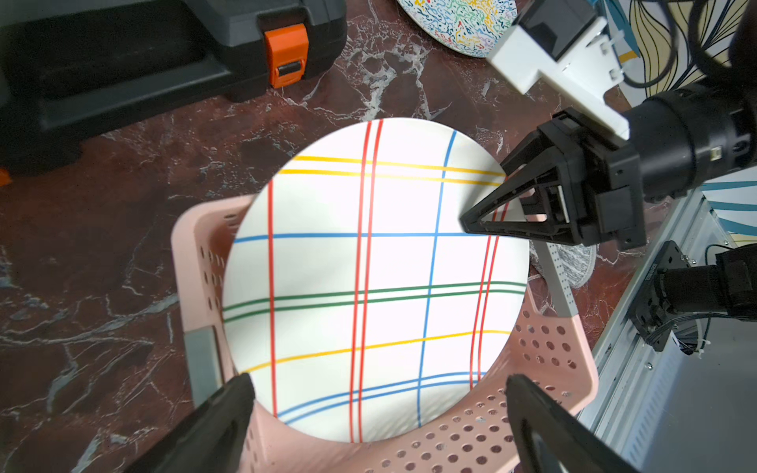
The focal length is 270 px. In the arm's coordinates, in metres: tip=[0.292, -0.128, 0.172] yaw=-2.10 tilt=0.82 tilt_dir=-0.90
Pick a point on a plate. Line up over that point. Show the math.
Plate: at (353, 247)
Going straight down, the gripper lands at: (322, 350)
Offset right in the image ~ 0.014 m
Offset up in the image ~ 0.069 m
Image right, in the arm's axes = (cos(yaw), sin(yaw)) = (cos(-2.10), sin(-2.10)) = (-0.505, -0.863)
Image up, in the arm's axes = (-sin(yaw), cos(yaw)) = (0.863, -0.505)
Move = offset right * image right + offset up * image up = 0.014 * (-0.505, -0.863) + 0.069 * (0.863, -0.505) = (0.052, -0.047) m
New position = tip + move = (0.292, -0.128) + (0.052, -0.047) = (0.344, -0.175) m
Distance to move = sqrt(0.052**2 + (-0.047)**2) = 0.070 m
Lined up already (within 0.02 m)? 0.070 >= 0.02, so no
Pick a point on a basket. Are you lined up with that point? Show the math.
Basket: at (463, 442)
Going straight down, the gripper lands at: (322, 350)
Offset right in the image ~ 0.114 m
Offset up in the image ~ -0.068 m
Image right, in the arm's axes = (cos(yaw), sin(yaw)) = (cos(-2.10), sin(-2.10)) = (-0.505, -0.863)
Image up, in the arm's axes = (-sin(yaw), cos(yaw)) = (0.863, -0.505)
Move = offset right * image right + offset up * image up = 0.114 * (-0.505, -0.863) + (-0.068) * (0.863, -0.505) = (-0.116, -0.064) m
New position = tip + move = (0.292, -0.128) + (-0.116, -0.064) = (0.176, -0.192) m
Distance to move = sqrt((-0.116)**2 + (-0.064)**2) = 0.132 m
Lined up (within 0.02 m)? 0.132 >= 0.02, so no
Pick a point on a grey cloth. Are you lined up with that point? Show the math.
Grey cloth: at (579, 257)
Going straight down, the gripper lands at: (322, 350)
Offset right in the image ~ 0.323 m
Offset up in the image ~ 0.091 m
Image right, in the arm's axes = (cos(yaw), sin(yaw)) = (cos(-2.10), sin(-2.10)) = (-0.505, -0.863)
Image up, in the arm's axes = (-sin(yaw), cos(yaw)) = (0.863, -0.505)
Move = offset right * image right + offset up * image up = 0.323 * (-0.505, -0.863) + 0.091 * (0.863, -0.505) = (-0.085, -0.325) m
New position = tip + move = (0.292, -0.128) + (-0.085, -0.325) = (0.207, -0.453) m
Distance to move = sqrt((-0.085)**2 + (-0.325)**2) = 0.336 m
Lined up (within 0.02 m)? 0.336 >= 0.02, so no
